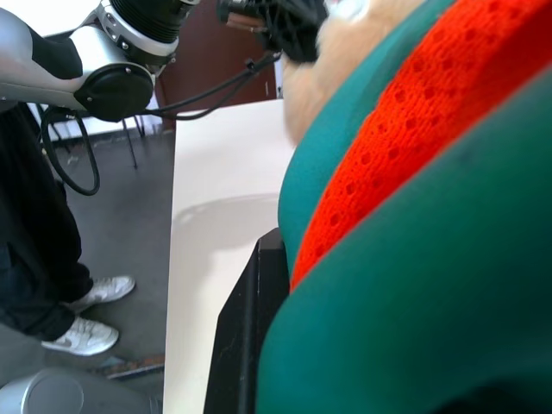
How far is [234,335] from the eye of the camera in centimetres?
6.7

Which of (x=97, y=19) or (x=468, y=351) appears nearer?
(x=468, y=351)

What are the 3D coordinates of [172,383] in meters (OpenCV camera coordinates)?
(-0.072, 0.129, 0.246)

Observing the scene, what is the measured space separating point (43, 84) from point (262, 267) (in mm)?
285

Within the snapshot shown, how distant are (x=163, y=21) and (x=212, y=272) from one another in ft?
0.738

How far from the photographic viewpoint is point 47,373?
1.044 ft

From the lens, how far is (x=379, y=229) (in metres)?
0.051

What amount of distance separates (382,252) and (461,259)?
10mm

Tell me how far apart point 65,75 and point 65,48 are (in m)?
0.021

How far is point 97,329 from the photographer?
1.044m

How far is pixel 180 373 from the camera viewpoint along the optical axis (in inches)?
9.93

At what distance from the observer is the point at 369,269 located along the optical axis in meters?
0.050

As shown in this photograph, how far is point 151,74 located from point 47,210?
0.732 meters

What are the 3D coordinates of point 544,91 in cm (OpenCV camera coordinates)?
(3.4, -1.4, 4.2)

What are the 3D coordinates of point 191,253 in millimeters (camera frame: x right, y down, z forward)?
(-83, 48, 352)

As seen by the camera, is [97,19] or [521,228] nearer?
[521,228]

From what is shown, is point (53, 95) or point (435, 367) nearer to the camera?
point (435, 367)

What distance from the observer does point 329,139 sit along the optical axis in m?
0.069

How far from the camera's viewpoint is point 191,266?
33.6 cm

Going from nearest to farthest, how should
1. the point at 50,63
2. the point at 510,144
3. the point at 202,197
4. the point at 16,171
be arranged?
the point at 510,144
the point at 50,63
the point at 202,197
the point at 16,171

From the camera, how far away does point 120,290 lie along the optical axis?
117.5cm

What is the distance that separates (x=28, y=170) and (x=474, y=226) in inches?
38.75

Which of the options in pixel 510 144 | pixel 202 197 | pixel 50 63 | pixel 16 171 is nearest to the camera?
pixel 510 144
